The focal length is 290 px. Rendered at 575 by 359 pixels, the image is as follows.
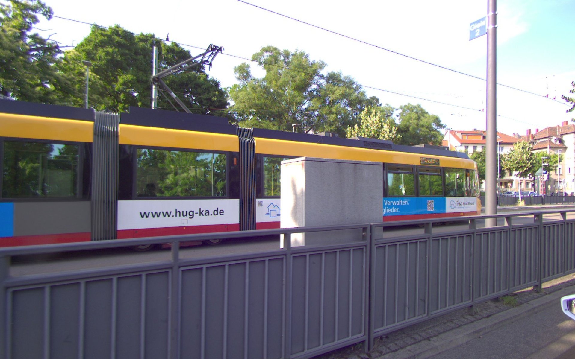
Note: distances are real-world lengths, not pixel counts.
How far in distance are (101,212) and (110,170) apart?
3.02ft

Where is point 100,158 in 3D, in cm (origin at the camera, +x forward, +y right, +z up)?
(673, -431, 51)

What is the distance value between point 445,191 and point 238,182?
949cm

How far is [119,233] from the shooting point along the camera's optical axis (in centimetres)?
675

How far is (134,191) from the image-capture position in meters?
6.94

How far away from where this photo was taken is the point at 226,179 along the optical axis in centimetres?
816

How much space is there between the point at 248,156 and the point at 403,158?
6510mm

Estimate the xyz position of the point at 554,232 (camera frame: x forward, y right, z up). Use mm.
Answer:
(3972, 3568, -664)

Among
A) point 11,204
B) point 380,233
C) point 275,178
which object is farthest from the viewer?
point 380,233

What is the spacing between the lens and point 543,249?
380 cm

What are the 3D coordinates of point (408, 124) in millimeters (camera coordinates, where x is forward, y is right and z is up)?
(32042, 12880, 6008)

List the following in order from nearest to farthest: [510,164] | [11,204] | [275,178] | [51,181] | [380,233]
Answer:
[275,178] < [11,204] < [51,181] < [380,233] < [510,164]

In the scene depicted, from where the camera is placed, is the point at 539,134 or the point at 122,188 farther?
the point at 539,134

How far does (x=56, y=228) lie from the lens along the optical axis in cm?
621

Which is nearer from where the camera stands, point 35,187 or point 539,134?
point 35,187

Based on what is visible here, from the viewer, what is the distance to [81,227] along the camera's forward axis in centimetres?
639

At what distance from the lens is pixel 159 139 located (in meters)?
7.28

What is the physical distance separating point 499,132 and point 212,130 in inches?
3539

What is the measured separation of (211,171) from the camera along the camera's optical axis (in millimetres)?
10307

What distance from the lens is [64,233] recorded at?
6.26 meters

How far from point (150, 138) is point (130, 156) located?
2.00 feet

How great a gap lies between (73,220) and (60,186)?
81cm
